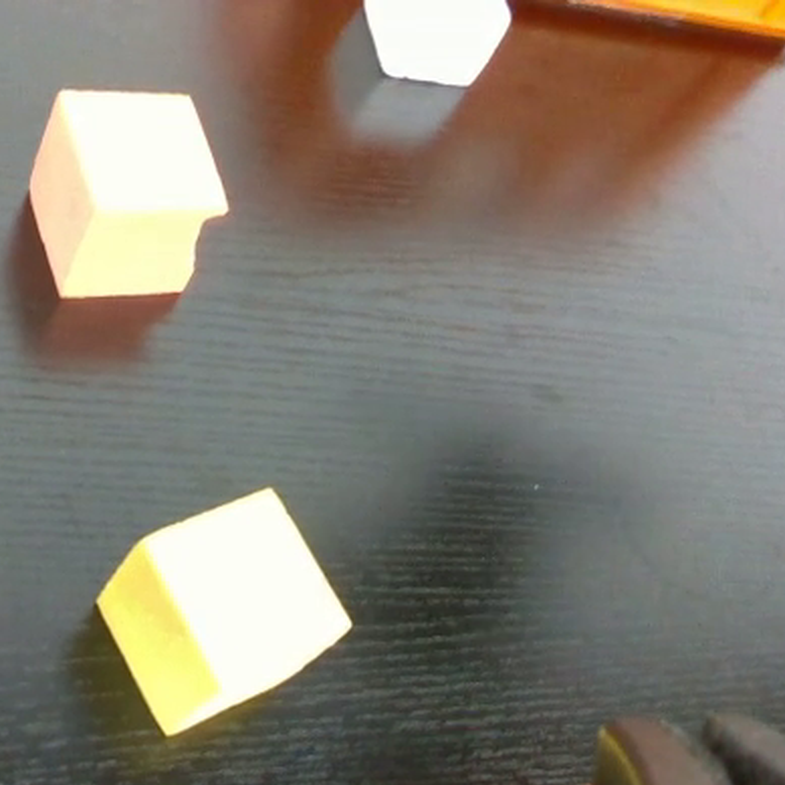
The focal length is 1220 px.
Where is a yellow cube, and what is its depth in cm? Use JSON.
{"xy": [218, 604], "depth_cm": 25.6}
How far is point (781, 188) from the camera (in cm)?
46.8
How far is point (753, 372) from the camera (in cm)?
41.2
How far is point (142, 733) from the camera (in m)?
0.276
